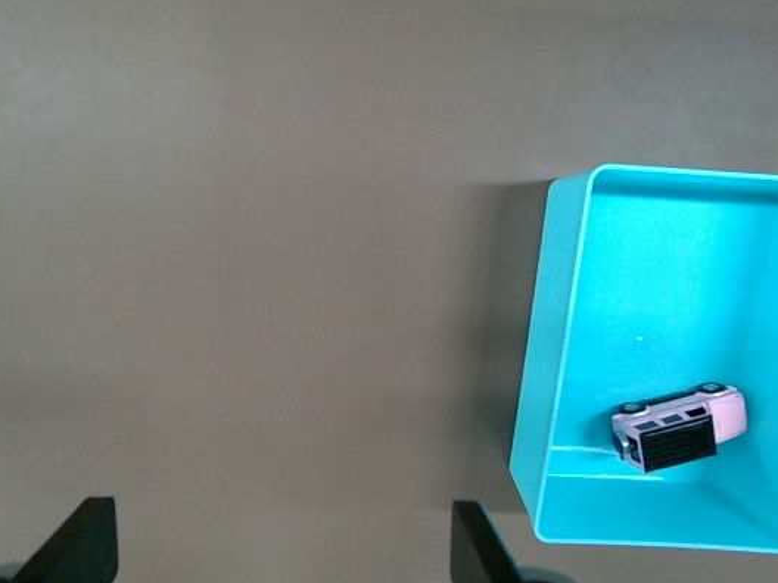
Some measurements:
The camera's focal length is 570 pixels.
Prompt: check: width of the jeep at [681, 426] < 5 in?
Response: yes

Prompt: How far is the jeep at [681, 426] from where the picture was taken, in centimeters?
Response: Looks like 52.2 cm.

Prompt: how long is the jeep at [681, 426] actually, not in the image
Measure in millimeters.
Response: It comes to about 131 mm.

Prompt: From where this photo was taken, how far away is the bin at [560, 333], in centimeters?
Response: Depth: 44.5 cm.

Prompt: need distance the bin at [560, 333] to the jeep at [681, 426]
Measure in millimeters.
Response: About 187 mm.

